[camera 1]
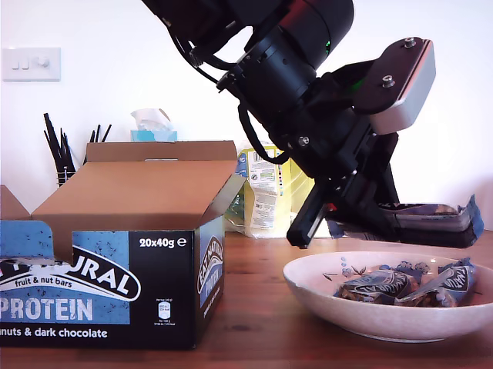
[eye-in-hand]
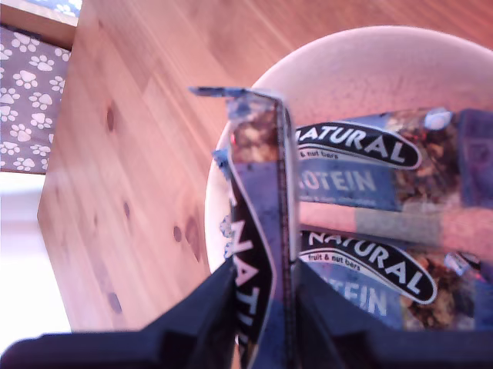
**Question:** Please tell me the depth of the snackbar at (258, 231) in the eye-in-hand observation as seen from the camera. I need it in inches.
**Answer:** 3.9 in.

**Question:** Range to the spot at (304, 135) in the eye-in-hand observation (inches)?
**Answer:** 6.4 in.

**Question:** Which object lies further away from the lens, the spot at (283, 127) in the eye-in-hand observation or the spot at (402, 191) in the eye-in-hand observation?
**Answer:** The spot at (402, 191) in the eye-in-hand observation.

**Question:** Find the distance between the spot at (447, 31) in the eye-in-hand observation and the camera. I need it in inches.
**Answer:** 6.0 in.

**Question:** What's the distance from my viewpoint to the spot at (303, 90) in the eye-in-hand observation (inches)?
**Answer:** 7.0 in.

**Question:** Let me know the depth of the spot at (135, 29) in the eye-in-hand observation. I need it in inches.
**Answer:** 13.8 in.

